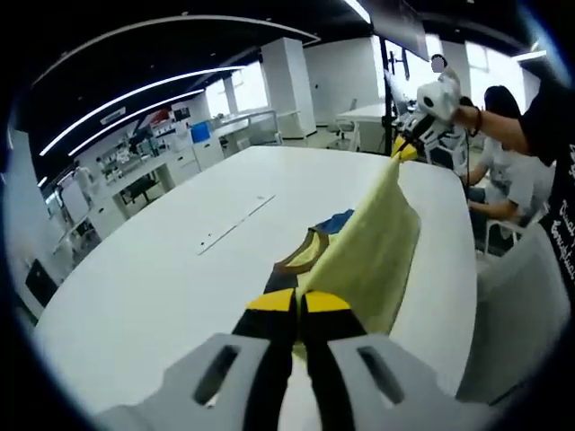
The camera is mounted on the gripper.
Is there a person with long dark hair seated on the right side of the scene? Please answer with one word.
Yes

Work out how far the spot seen at x=234, y=226 is from the white table seen at x=153, y=278. (in m) No need to be exact.
roughly 0.3 metres

Give the depth of the white table seen at x=153, y=278 relative to the camera. (in m) No need to be exact.
Around 0.4 metres.

Camera-wise, point x=243, y=105 or point x=199, y=171, which is closer?
Point x=199, y=171 is closer.

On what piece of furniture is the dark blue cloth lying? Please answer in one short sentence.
The dark blue cloth is lying on the large white table.

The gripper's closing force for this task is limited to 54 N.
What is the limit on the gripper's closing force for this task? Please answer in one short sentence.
The gripper's closing force is limited to 54 N.

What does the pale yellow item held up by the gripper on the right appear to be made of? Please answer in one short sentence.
It appears to be made of soft fabric.

Figure out whether the spot seen at x=234, y=226 or point x=205, y=114 is nearer the camera.
Going with the spot seen at x=234, y=226.

